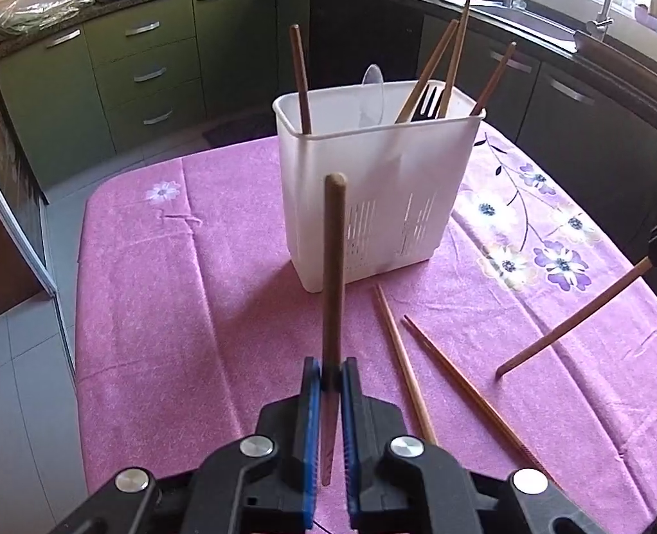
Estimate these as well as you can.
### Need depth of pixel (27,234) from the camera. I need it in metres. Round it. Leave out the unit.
1.09

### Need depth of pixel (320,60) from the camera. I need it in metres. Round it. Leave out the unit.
1.51

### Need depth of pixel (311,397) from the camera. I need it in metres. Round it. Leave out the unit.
0.10

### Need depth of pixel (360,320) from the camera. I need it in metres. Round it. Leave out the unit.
0.33

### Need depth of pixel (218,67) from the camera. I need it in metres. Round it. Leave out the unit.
1.63

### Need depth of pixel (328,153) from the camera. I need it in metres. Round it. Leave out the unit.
0.23

